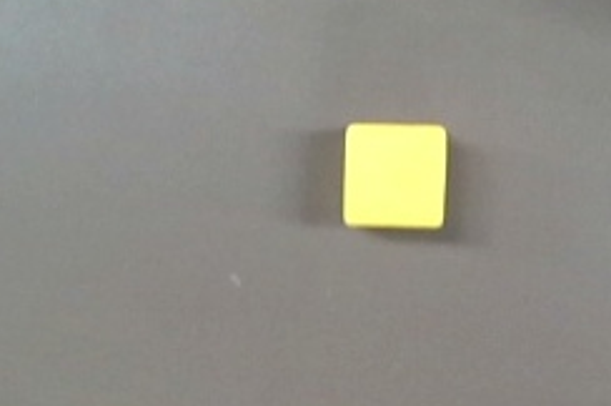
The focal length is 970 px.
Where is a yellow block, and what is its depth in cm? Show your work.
Pixel: (394, 161)
Endpoints: (393, 225), (397, 123)
Size in the image = √((397 - 393)² + (225 - 123)²) = 102 px
Real size ≈ 5.0 cm
Distance from the camera = focal length · real size / size in the image = 970 · 5.0 / 102 = 47.5 cm
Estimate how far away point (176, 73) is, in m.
0.525
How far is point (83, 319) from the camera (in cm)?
54.4
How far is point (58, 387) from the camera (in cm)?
55.0
